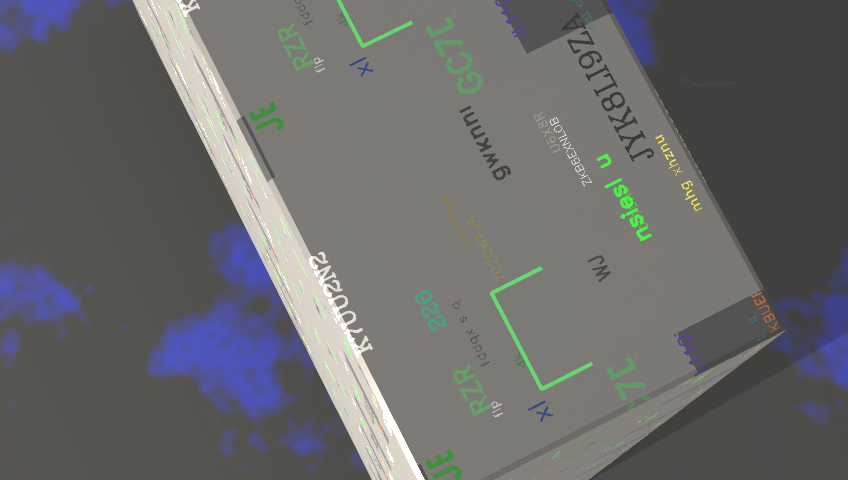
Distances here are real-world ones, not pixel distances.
- Calculate the distance from pixel <542, 255> to pixel <209, 155>. Round it.
- 33 cm
- What distance is there between pixel <157, 62> and pixel <175, 87>? Round it.
- 1 cm
- Is pixel <262, 261> at less than 29 cm from the camera? (Y/N)
- N
- Q: distance between pixel <262, 261> and pixel <313, 24>? Round it.
- 32 cm
- So how far away from us is pixel <175, 87> in this picture? Round it.
- 58 cm
- what is distance of pixel <157, 62> to the camera
Round it.
- 59 cm
- Work out whether pixel <209, 155> or pixel <306, 97> is the more distant one.
- pixel <209, 155>
